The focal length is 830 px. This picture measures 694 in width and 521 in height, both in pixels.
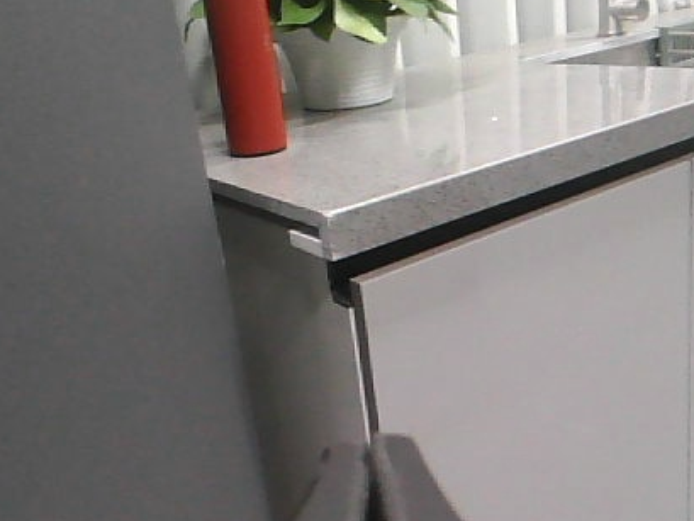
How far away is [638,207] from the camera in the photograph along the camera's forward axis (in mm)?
915

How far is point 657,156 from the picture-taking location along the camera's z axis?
0.95 m

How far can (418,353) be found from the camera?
791 millimetres

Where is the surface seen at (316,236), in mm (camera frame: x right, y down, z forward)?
(-26, -20, 699)

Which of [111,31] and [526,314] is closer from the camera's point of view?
[111,31]

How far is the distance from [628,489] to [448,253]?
46.0 centimetres

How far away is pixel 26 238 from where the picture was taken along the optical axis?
22.59 inches

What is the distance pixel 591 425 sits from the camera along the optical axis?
0.95 metres

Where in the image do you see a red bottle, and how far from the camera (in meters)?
(238,36), 0.905 meters

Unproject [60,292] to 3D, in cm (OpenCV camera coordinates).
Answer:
(-20.3, 2.3, 59.7)

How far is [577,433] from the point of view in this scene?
93.5 cm

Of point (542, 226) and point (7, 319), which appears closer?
point (7, 319)

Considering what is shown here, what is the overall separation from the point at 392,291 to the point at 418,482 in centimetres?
65.8

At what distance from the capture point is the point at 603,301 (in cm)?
91.7

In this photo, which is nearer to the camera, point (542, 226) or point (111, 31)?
point (111, 31)

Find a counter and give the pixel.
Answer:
[501, 131]

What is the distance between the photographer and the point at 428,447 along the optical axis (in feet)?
2.65

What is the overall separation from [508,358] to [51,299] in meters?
0.46
